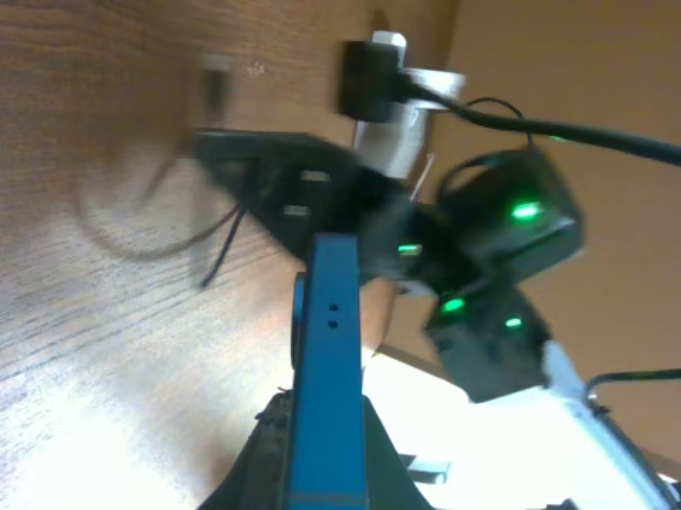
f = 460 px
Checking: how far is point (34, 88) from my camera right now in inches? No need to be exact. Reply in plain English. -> Point (34, 88) sits about 8 in away.
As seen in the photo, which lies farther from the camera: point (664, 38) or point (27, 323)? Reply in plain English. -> Point (664, 38) is more distant.
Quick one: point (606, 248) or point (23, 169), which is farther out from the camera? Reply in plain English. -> The more distant is point (606, 248).
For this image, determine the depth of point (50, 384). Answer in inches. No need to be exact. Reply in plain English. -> I'd say 10 in.
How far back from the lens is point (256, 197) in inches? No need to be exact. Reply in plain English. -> It's roughly 9 in from the lens.
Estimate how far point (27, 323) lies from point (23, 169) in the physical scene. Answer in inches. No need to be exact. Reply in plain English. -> Close to 3 in.
